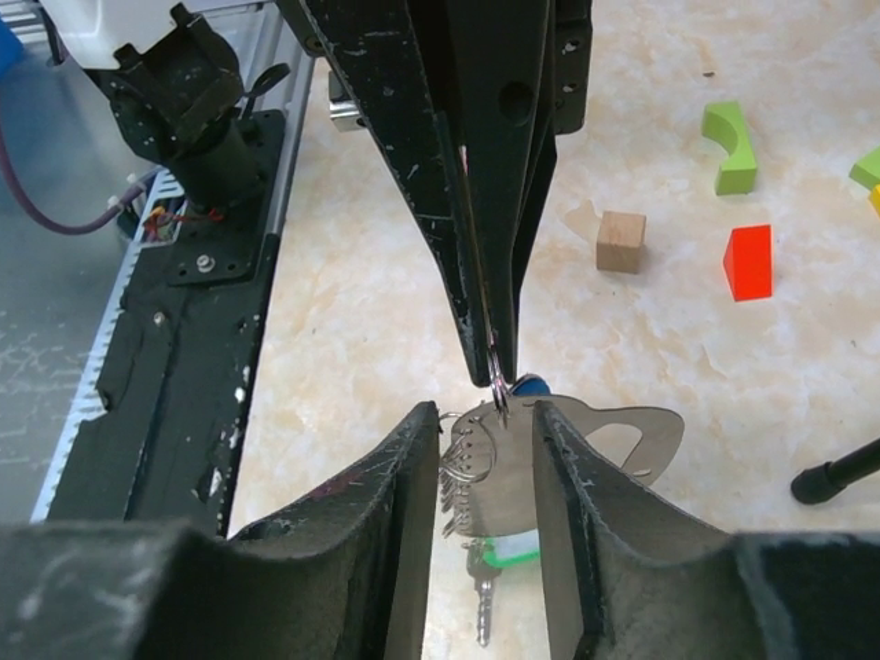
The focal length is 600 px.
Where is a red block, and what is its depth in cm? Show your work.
Position in the image: (751, 239)
Endpoints: (746, 228), (749, 299)
Size in the image = √((749 - 746)² + (299 - 228)²) = 71 px
True size ≈ 4.8 cm
Depth = focal length · true size / size in the image = 600 · 4.8 / 71 = 40.6 cm
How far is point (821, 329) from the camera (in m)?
0.382
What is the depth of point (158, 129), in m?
0.404
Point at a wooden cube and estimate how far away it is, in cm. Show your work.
Position in the image: (620, 227)
Endpoints: (617, 272), (623, 213)
Size in the image = √((623 - 617)² + (272 - 213)²) = 59 px
True size ≈ 4.1 cm
Depth = focal length · true size / size in the image = 600 · 4.1 / 59 = 41.7 cm
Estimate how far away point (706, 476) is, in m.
0.343
